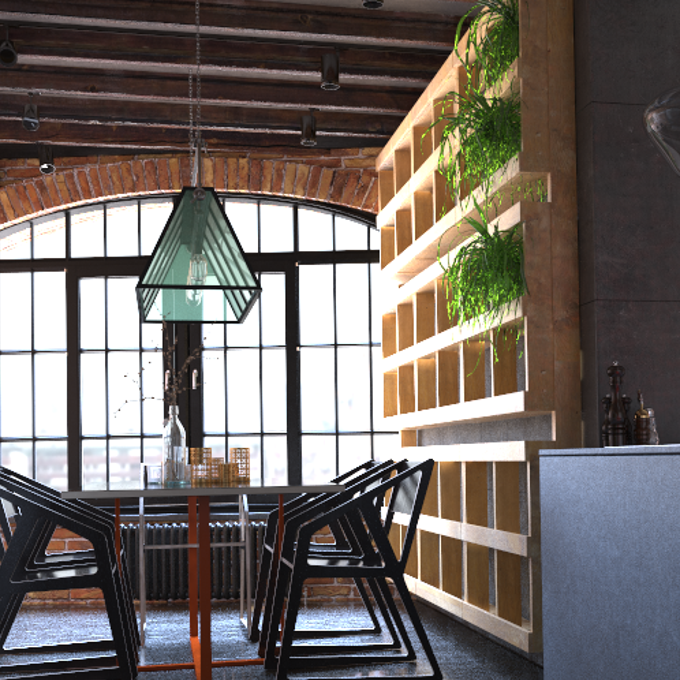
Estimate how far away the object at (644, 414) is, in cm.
396.4
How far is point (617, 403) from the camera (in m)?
3.90
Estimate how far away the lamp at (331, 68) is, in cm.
555.8
